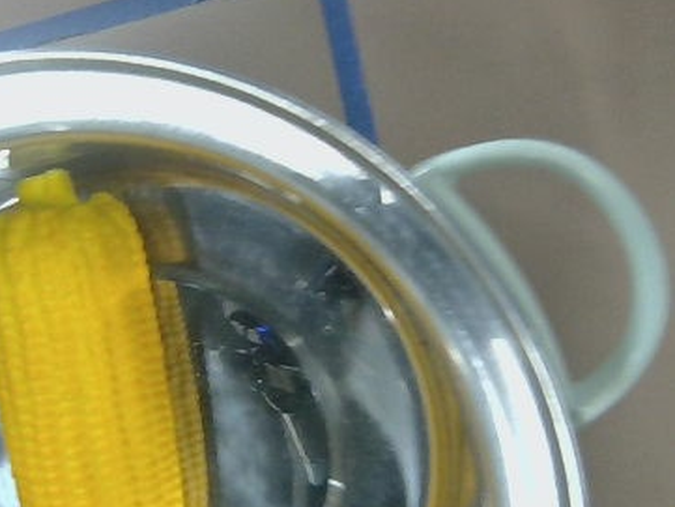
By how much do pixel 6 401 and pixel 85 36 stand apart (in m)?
0.145

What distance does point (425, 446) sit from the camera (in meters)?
0.259

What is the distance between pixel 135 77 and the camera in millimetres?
202

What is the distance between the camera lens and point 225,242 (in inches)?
10.67

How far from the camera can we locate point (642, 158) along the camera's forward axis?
32.3 cm

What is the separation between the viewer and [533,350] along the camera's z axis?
0.205 m

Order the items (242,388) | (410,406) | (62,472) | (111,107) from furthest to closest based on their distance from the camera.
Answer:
(242,388), (410,406), (62,472), (111,107)

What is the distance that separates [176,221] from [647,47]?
0.180 meters

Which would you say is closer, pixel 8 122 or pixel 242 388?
pixel 8 122

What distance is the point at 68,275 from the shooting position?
0.784ft

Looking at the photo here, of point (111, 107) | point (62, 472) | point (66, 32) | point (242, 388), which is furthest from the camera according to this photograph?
point (66, 32)

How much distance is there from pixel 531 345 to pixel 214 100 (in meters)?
0.093

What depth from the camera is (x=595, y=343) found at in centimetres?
32.7

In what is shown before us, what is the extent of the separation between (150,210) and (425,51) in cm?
12.1

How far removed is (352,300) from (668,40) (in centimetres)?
15.3

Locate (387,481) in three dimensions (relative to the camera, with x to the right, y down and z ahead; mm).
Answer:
(16, 72, 275)

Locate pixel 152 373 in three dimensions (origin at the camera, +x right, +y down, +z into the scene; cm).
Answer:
(-5.6, 3.6, 25.6)

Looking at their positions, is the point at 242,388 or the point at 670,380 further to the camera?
the point at 670,380

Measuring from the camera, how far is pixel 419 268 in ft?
0.670

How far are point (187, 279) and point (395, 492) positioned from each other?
9.4cm

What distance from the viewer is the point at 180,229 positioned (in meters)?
0.269

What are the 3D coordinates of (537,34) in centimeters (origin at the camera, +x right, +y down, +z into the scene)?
(7.1, -7.8, 32.0)

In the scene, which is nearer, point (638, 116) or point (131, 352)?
point (131, 352)
